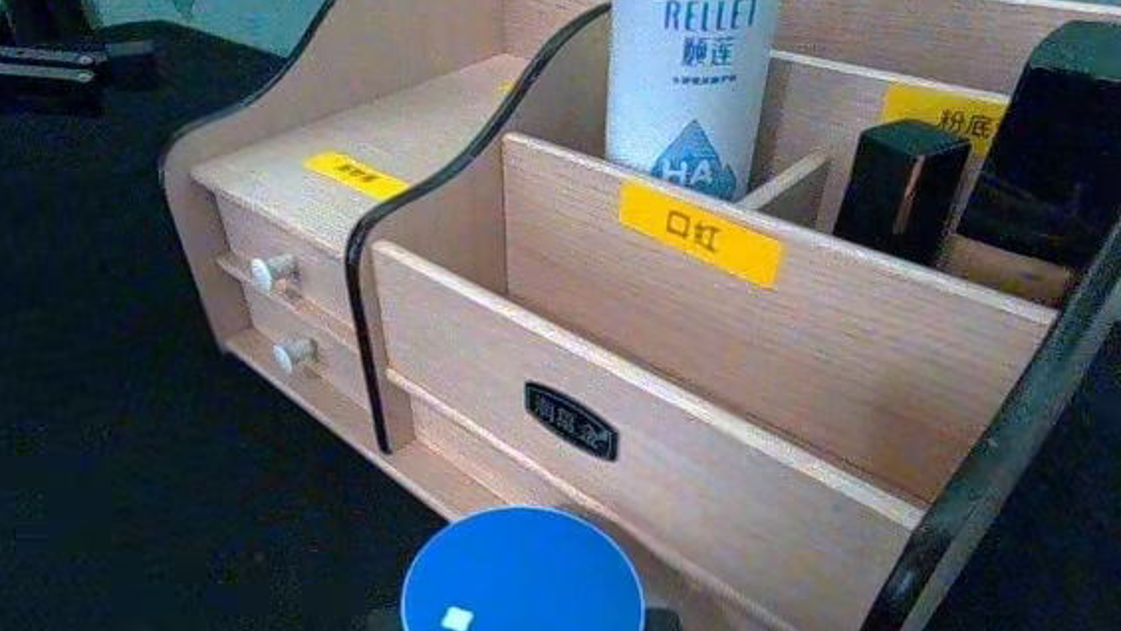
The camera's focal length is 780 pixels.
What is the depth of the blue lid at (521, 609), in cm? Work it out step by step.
Real span ≈ 4.7 cm
Opposite edges: (401, 609), (643, 609)
Span in the image = 643 - 401 = 242 px
Distance from the camera = focal length · real span / span in the image = 780 · 4.7 / 242 = 15.1 cm
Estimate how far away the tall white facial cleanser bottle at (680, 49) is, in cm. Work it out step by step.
Real span ≈ 4.1 cm
Opposite edges: (614, 40), (768, 61)
Span in the image = √((768 - 614)² + (61 - 40)²) = 155 px
Distance from the camera = focal length · real span / span in the image = 780 · 4.1 / 155 = 20.6 cm
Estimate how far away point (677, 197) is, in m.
0.211
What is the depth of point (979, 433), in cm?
18.2
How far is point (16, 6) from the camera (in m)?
0.826
